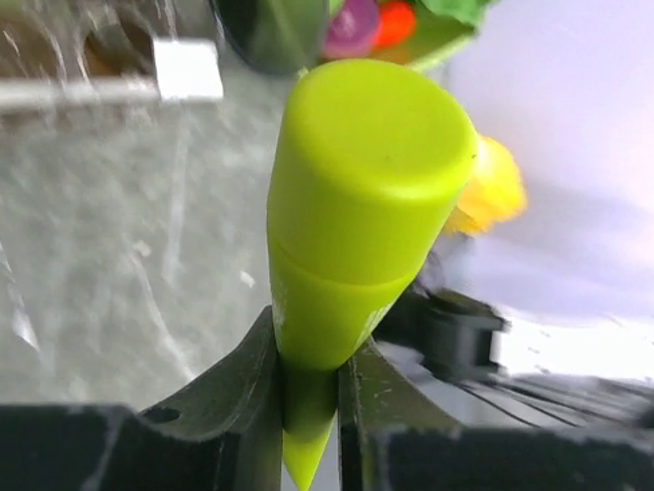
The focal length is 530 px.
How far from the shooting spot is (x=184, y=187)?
0.381 m

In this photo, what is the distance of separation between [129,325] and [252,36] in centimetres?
20.6

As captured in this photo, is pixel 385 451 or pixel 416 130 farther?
pixel 416 130

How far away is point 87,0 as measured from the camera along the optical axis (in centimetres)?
20.4

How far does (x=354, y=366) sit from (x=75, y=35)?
0.178m

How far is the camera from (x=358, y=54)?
429mm

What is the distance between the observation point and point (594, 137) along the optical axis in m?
0.662

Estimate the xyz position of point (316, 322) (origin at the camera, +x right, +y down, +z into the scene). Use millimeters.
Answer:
(-2, 13, 90)

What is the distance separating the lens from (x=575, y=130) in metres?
0.673

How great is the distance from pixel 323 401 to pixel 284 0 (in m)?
0.212

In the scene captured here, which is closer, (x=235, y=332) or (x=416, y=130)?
(x=416, y=130)

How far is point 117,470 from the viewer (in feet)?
0.127

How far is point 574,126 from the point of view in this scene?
2.205 ft

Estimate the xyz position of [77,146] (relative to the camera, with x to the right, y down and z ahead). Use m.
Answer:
(-0.148, -0.058, 0.314)

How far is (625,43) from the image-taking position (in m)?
0.609

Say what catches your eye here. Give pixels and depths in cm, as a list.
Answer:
- white toothbrush (46, 93): 19.7 cm
- tube (361, 211): 6.6 cm

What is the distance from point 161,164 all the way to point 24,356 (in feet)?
0.482

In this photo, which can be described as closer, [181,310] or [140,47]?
[140,47]
